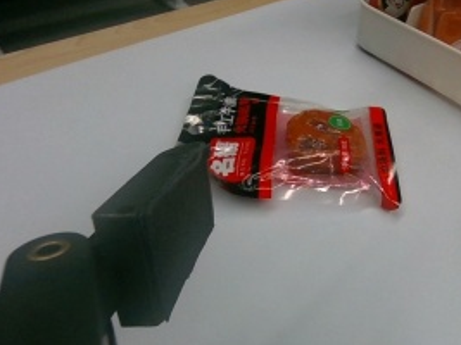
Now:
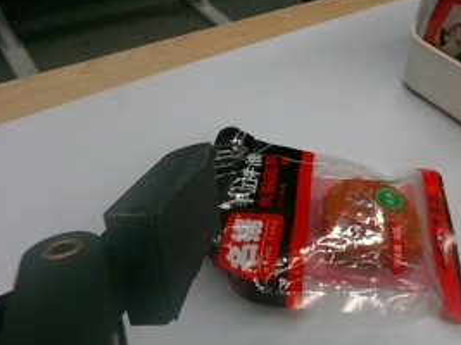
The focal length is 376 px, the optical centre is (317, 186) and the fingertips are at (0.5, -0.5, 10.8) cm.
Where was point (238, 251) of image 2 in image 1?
[219, 163]
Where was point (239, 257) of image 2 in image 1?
[220, 167]
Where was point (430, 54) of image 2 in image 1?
[374, 15]
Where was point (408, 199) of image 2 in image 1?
[356, 125]
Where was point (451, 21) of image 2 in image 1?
out of view
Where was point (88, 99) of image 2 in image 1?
[85, 62]
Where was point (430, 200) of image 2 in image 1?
[375, 127]
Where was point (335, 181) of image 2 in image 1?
[296, 113]
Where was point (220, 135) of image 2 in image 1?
[200, 82]
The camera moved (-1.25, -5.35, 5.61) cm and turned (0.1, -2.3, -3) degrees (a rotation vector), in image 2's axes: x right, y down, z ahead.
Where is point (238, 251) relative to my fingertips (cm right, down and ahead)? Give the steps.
In image 1: (219, 163)
Lens distortion: small
Corrected for the turn = (219, 163) rotated by (-0.1, 2.3, 3) degrees = (236, 159)
Parallax in y = 159 - 251 = -92 px
Pixels from centre = 159 - 186 = -27 px
Depth = (focal length * move down - pixels from centre * move ahead) / parallax = (376 * (-5.35) - (-27) * 5.61) / (-92) = (-2011.6 - (-151.47)) / (-92) = -1860.13 / (-92) = 20.2 cm
Right of the camera = (x - centre x) * depth / focal length = (238 - 317) * 20.2 / 376 = -4.2 cm
Down from the camera = (y - centre y) * depth / focal length = (251 - 186) * 20.2 / 376 = 3.5 cm
From the fingertips = (right, down, depth) - fingertips = (-4.2, 3.5, 20.2) - (0.5, -0.5, 10.8) = (-4.7, 4.0, 9.4) cm
Between the fingers? no
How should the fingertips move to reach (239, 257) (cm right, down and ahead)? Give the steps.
In image 1: (220, 167)
Lens distortion: small
Corrected for the turn = (220, 167) rotated by (-0.1, 2.3, 3) degrees = (237, 163)
Parallax in y = 163 - 257 = -94 px
Pixels from centre = 163 - 186 = -23 px
Depth = (focal length * move down - pixels from centre * move ahead) / parallax = (376 * (-5.35) - (-23) * 5.61) / (-94) = (-2011.6 - (-129.03)) / (-94) = -1882.57 / (-94) = 20.0 cm
Right of the camera = (x - centre x) * depth / focal length = (239 - 317) * 20.0 / 376 = -4.1 cm
Down from the camera = (y - centre y) * depth / focal length = (257 - 186) * 20.0 / 376 = 3.8 cm
From the fingertips = (right, down, depth) - fingertips = (-4.1, 3.8, 20.0) - (0.5, -0.5, 10.8) = (-4.6, 4.3, 9.2) cm
Between the fingers? no
